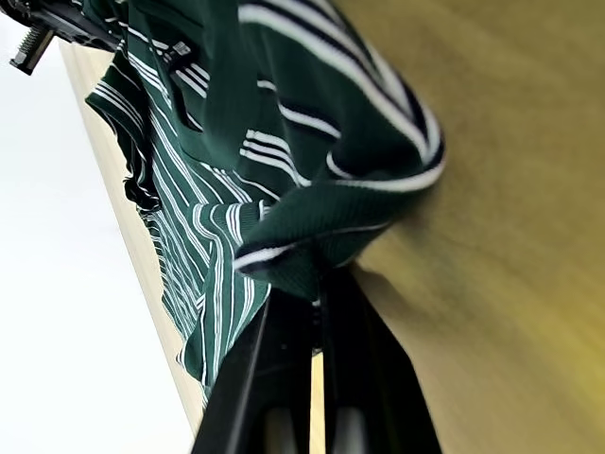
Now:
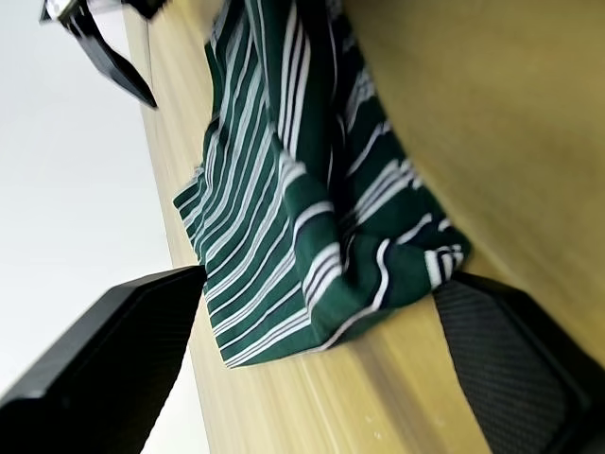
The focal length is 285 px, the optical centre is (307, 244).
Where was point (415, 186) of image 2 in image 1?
moved
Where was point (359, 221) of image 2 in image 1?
moved
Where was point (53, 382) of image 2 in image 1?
on the gripper
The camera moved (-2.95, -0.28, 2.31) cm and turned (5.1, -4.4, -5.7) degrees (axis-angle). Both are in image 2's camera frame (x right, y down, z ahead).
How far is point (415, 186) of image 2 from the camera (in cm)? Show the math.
Match in image 1: it moved, so can't triangulate
Depth ~ 10.1 cm
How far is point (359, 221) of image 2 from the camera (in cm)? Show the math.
Match in image 1: it moved, so can't triangulate
Depth ~ 11.5 cm
